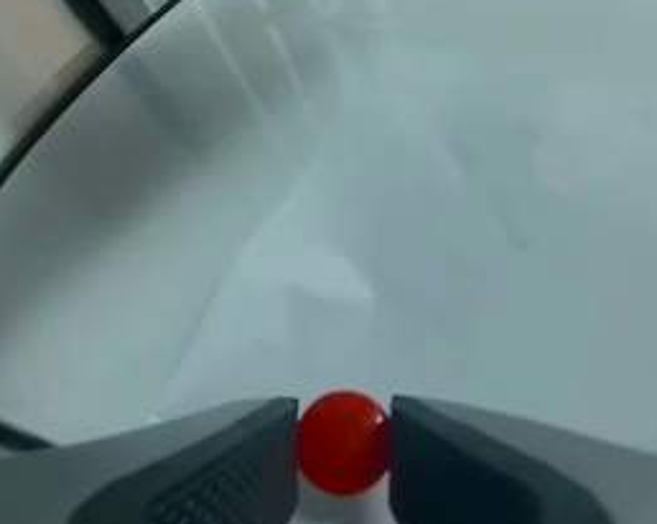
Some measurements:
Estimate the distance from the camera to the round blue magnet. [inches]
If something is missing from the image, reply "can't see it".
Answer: can't see it
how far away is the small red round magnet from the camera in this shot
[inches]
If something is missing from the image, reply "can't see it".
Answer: 4.5
